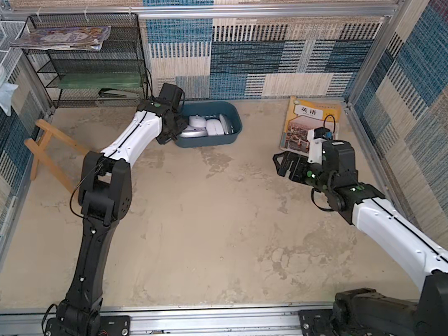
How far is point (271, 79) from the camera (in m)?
1.201
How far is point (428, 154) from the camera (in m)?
0.879
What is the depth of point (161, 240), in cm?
89.8
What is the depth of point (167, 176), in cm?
102.5
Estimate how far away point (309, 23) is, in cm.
101.7
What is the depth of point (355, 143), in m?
1.108
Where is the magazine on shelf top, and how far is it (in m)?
(62, 35), 0.918 m
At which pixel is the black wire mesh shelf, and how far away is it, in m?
(114, 75), 1.138 m
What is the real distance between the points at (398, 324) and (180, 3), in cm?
90.6
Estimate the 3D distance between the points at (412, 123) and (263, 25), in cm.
53.4
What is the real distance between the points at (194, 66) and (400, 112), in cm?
68.2
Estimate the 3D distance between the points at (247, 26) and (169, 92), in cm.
38.6
